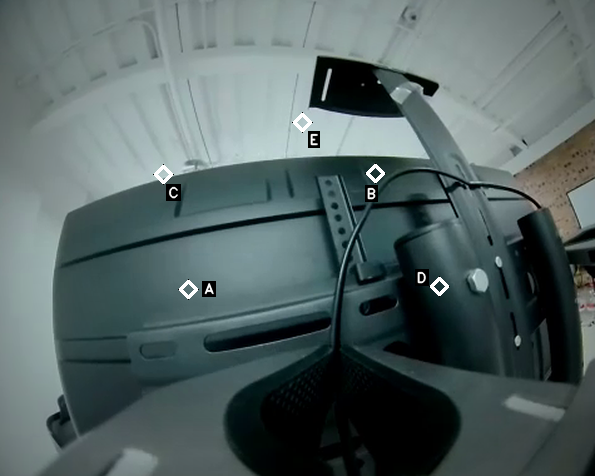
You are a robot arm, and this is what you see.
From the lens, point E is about 1527 millimetres away.
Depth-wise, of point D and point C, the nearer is point D.
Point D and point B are 251 millimetres apart.
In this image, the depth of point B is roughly 289 millimetres.
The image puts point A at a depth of 192 millimetres.
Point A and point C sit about 2094 millimetres from each other.
